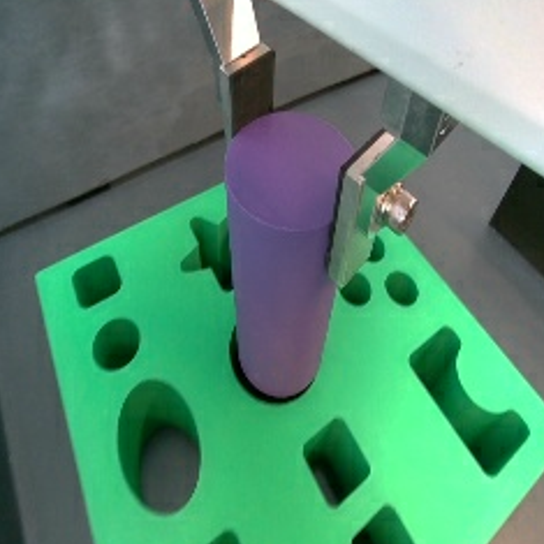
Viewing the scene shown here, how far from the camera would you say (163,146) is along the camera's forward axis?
35.7 cm

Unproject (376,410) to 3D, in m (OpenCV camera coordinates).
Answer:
(0.057, 0.057, 0.197)

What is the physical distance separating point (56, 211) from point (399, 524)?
1.062ft

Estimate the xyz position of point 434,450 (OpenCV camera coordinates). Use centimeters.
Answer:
(8.5, 7.0, 18.8)

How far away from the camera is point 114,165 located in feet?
1.109

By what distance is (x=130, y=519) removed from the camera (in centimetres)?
16.4

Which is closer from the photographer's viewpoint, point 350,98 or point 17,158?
point 17,158

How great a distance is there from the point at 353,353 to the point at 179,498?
0.124 meters

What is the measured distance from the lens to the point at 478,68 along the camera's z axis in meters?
0.065

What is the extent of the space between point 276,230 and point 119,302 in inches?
5.36

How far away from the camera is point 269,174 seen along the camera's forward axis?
0.140m

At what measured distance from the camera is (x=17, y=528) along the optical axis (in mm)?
200

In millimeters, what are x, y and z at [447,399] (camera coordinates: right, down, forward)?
(109, 59, 222)

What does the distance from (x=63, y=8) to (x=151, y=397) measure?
0.268 m

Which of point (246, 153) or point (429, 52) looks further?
point (246, 153)

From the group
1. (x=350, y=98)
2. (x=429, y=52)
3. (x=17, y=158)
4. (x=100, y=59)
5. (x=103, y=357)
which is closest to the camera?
(x=429, y=52)

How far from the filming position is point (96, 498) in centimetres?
16.8

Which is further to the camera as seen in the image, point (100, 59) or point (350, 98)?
point (350, 98)

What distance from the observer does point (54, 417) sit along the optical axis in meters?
0.235

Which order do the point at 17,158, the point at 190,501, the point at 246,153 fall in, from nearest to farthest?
the point at 246,153 < the point at 190,501 < the point at 17,158

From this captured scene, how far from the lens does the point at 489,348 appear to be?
22.1 centimetres

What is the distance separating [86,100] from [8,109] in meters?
0.060

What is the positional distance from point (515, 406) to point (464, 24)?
0.196 metres
